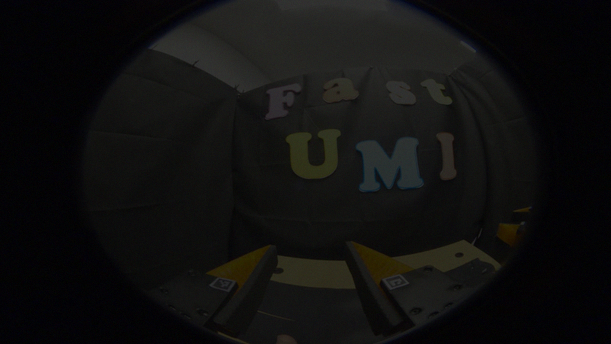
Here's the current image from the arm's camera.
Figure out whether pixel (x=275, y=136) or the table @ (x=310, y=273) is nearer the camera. The table @ (x=310, y=273).
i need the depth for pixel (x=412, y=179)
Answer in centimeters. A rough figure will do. Roughly 57 centimeters.
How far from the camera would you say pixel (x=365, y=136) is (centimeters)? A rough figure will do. Roughly 66 centimeters.
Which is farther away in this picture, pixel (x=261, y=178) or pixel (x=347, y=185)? Pixel (x=261, y=178).
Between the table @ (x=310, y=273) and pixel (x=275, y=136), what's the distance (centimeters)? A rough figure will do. Roughly 79 centimeters.
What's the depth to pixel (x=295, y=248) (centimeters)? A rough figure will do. Roughly 72 centimeters.
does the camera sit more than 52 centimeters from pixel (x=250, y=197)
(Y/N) Y.
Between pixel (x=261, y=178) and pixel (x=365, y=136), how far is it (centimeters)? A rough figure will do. Roughly 58 centimeters.
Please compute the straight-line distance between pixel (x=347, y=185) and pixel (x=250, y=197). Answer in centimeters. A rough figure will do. Roughly 54 centimeters.
